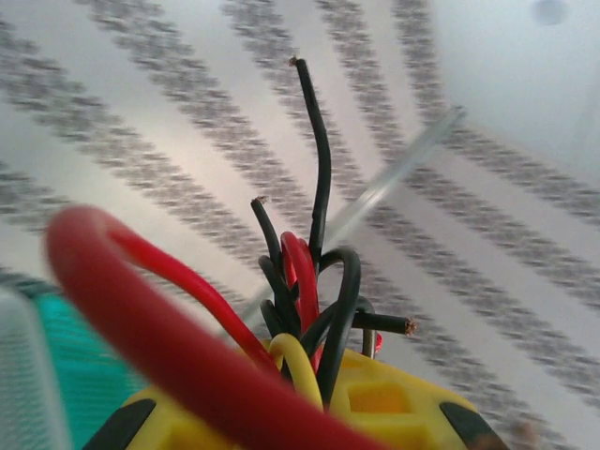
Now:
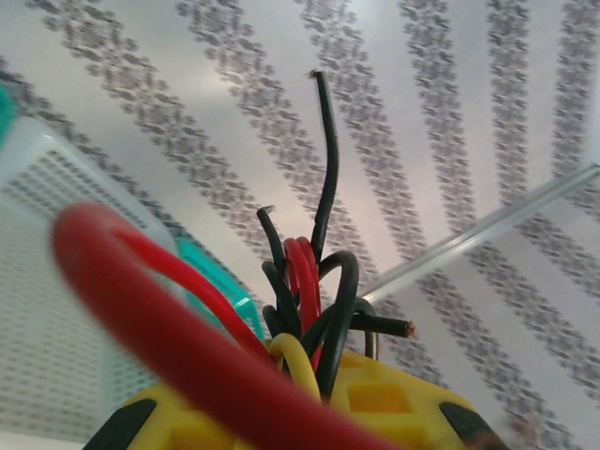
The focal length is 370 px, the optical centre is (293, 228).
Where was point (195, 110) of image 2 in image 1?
[0, 152]
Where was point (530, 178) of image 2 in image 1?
[404, 132]
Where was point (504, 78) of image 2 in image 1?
[347, 42]
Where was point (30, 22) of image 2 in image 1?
out of view
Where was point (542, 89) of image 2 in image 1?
[388, 46]
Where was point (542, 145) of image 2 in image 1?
[405, 99]
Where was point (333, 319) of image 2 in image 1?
on the gripper
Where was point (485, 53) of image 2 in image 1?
[319, 21]
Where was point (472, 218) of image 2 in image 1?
[361, 183]
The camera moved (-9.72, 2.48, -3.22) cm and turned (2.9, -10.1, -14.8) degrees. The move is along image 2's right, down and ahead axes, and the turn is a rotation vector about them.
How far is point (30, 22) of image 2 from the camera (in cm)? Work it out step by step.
Same point in image 1: out of view, so can't triangulate
Depth ≈ 40.5 cm
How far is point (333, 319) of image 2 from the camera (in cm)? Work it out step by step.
Same point in image 1: it moves with the camera, so can't triangulate
Depth ≈ 7.7 cm
